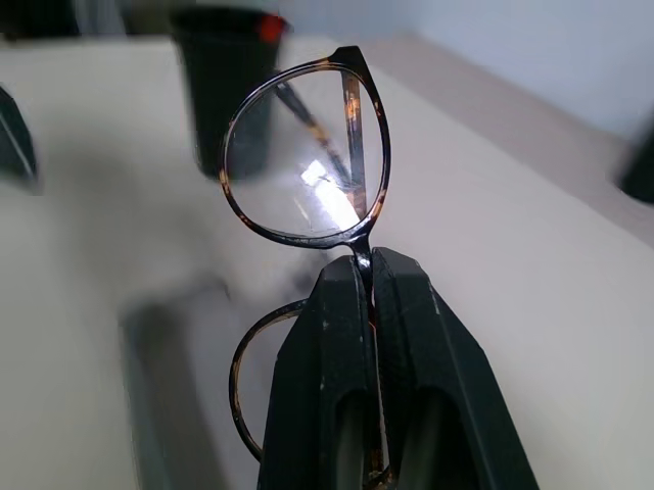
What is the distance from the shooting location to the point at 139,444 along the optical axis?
0.551 feet

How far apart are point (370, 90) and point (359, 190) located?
0.028m

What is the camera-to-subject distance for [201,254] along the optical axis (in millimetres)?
259

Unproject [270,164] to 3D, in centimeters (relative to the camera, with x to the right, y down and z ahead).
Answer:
(-1.5, -2.3, 11.6)

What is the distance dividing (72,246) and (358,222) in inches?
8.62

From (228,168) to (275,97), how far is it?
0.081 feet

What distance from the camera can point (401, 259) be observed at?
0.093 metres

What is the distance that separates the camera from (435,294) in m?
0.075

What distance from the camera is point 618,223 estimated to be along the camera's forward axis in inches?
14.18

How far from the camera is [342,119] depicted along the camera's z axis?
0.114 metres

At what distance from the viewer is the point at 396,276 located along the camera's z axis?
0.080m

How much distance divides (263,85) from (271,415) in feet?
0.306

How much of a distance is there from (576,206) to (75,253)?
41.0 centimetres

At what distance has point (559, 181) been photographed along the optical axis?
405 millimetres

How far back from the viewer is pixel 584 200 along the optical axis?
1.257 feet

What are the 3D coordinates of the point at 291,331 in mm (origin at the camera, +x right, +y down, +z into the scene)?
(-6, 15, 73)

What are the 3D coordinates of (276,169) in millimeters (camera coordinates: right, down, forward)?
(-13, -21, 116)
